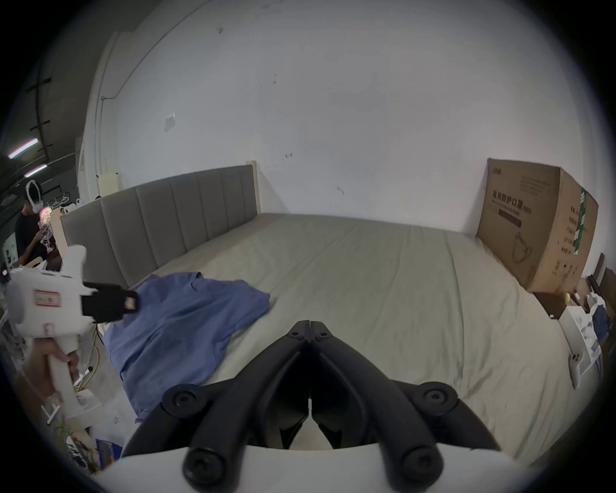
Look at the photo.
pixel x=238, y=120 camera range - 1056 mm
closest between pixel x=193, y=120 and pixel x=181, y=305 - pixel x=181, y=305
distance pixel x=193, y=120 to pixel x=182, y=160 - 409 mm
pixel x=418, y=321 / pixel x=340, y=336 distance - 189 mm
